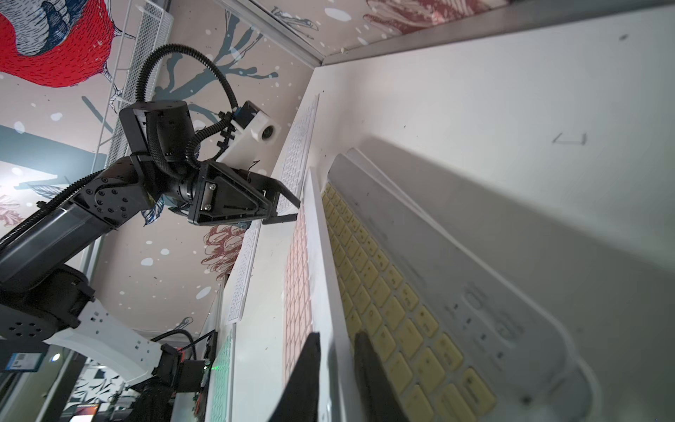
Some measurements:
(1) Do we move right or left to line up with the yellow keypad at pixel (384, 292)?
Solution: right
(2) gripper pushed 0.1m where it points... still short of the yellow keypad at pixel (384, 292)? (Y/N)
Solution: N
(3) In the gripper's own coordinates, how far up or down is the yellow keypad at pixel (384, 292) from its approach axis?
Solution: 0.026m down
